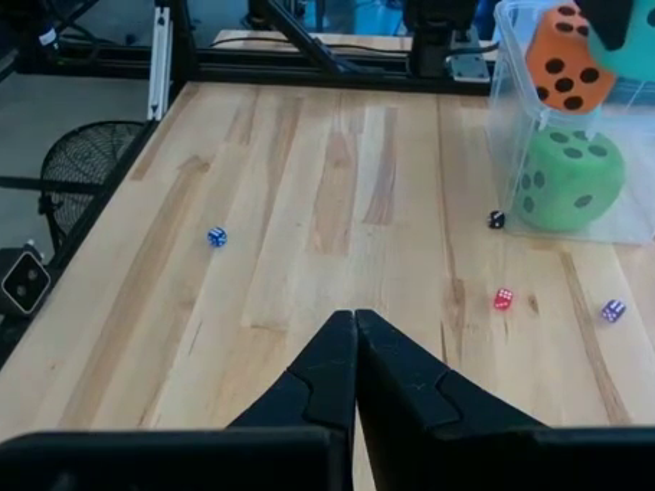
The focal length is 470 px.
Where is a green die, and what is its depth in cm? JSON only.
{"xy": [570, 179], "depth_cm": 41.6}
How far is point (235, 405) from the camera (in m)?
0.362
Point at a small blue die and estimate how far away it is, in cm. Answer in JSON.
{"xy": [215, 235], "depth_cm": 47.5}
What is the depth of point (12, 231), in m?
1.672
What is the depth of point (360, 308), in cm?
42.3
